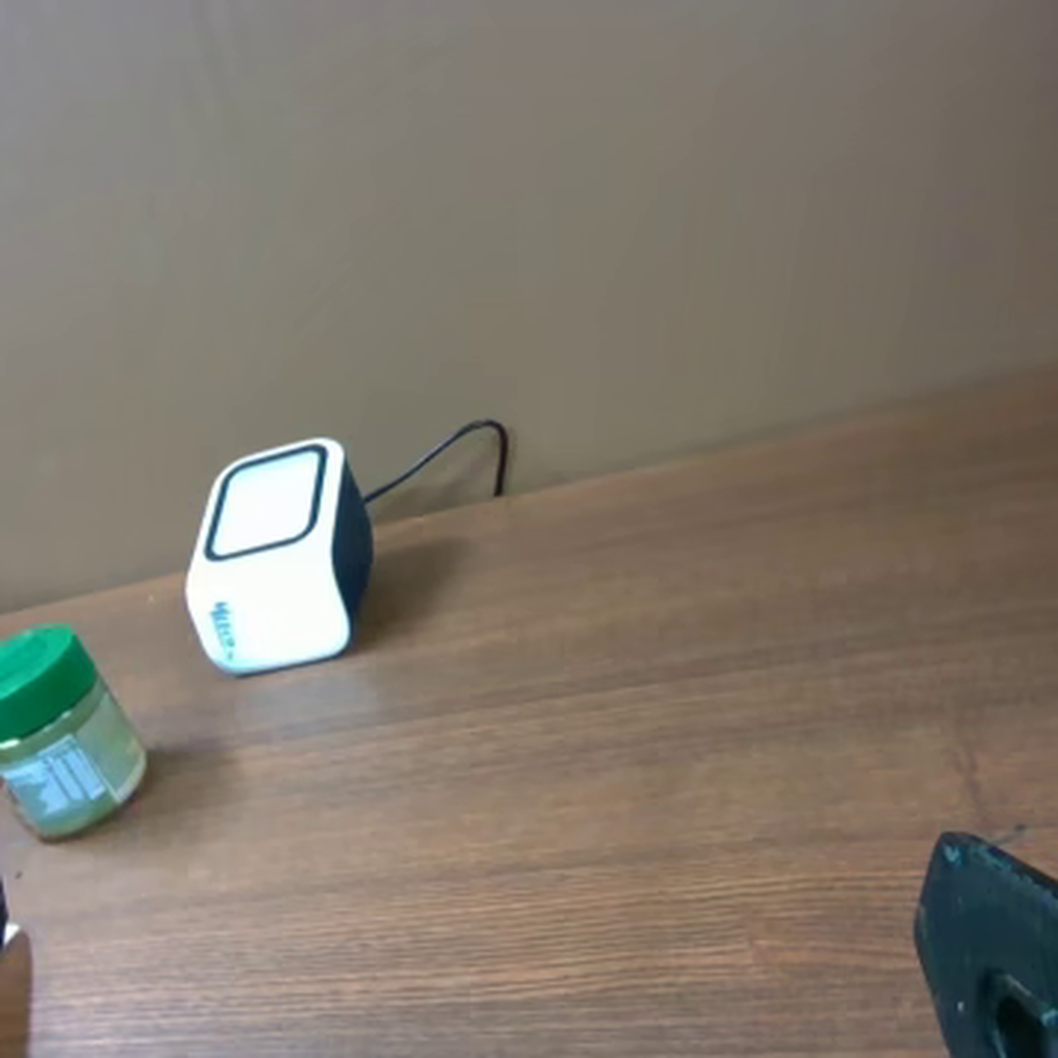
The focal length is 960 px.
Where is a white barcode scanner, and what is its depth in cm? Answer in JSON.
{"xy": [283, 542], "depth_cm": 52.3}
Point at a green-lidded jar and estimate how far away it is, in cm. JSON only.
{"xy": [36, 715], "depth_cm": 42.8}
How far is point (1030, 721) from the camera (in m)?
0.33
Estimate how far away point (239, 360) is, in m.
0.64
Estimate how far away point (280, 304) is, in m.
0.62
